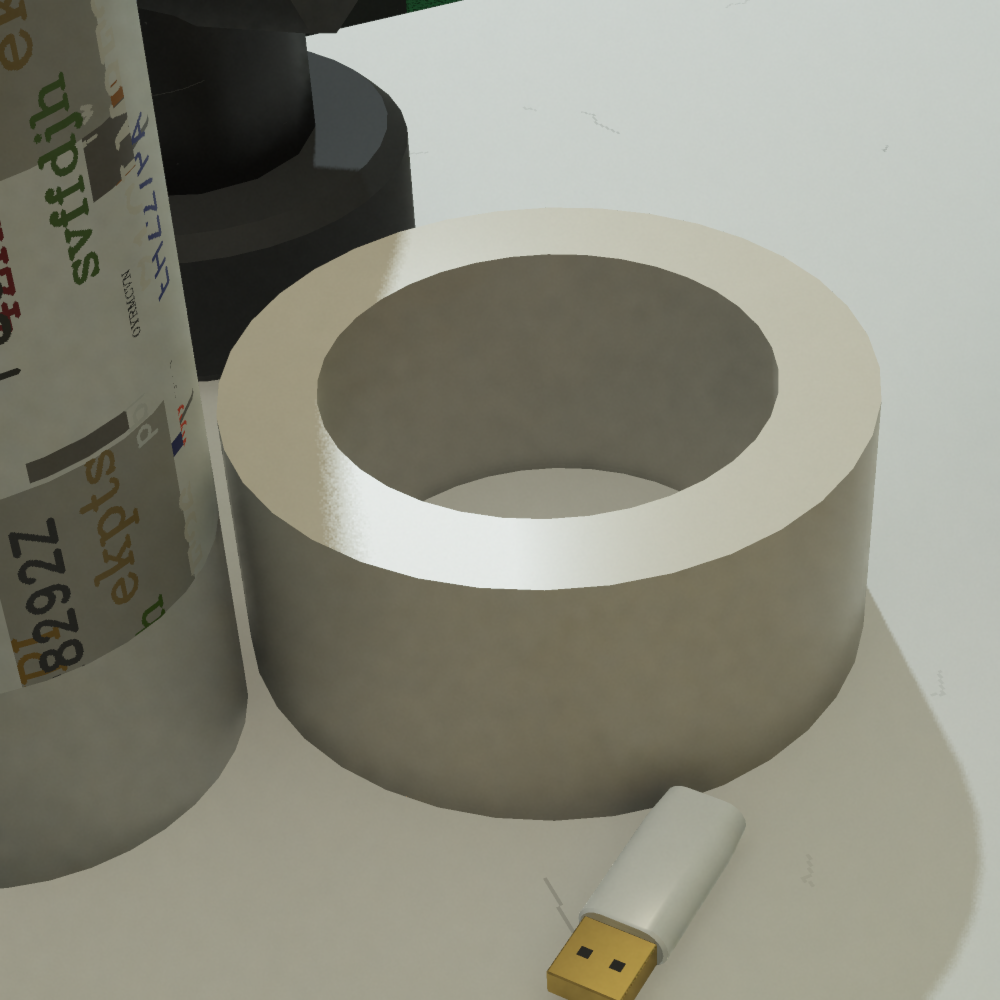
distance the spot at pixel x=646, y=759 and the plug at x=647, y=897
Measure in cm. Answer: About 2.5 cm
distance the spot at pixel x=212, y=275 and the spot at pixel x=448, y=333
Measure in cm. Answer: About 6.0 cm
distance the spot at pixel x=268, y=158 and the spot at pixel x=912, y=149
Measure in cm. Answer: About 16.0 cm
distance the spot at pixel x=145, y=750 and the spot at pixel x=739, y=293
Measure in cm. Answer: About 12.8 cm
Work out how far the spot at pixel x=268, y=158 is from the camera's viewpoint. Measure in cm. Answer: About 43.1 cm
Does the camera see the spot at pixel x=448, y=333 at a greater distance than the plug at x=647, y=897? Answer: Yes
What is the distance between the camera and the spot at pixel x=145, y=750 (cm)? Answer: About 32.6 cm
